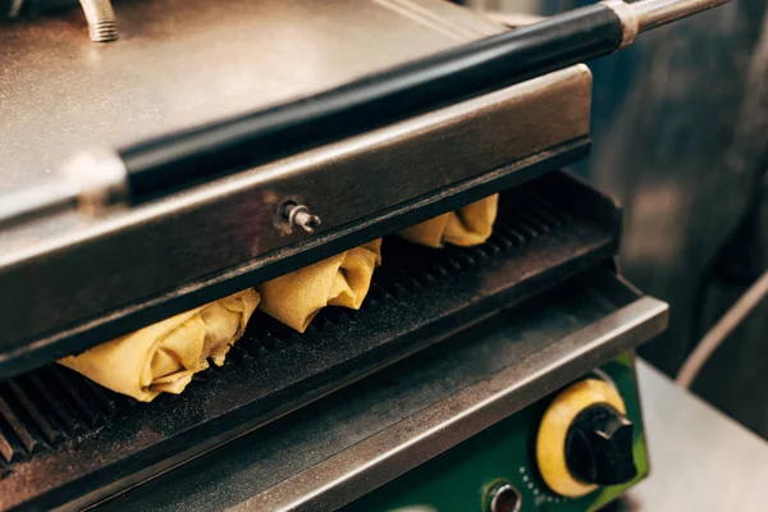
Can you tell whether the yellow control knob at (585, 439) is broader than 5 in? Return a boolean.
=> False
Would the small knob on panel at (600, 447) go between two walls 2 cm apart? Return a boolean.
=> False
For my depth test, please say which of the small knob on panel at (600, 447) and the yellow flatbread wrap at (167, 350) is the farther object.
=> It would be the small knob on panel.
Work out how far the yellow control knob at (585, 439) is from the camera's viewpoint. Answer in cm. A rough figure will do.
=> I'd estimate 68 cm.
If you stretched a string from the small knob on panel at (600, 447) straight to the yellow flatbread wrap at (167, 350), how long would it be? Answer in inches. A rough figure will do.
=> The distance is about 9 in.
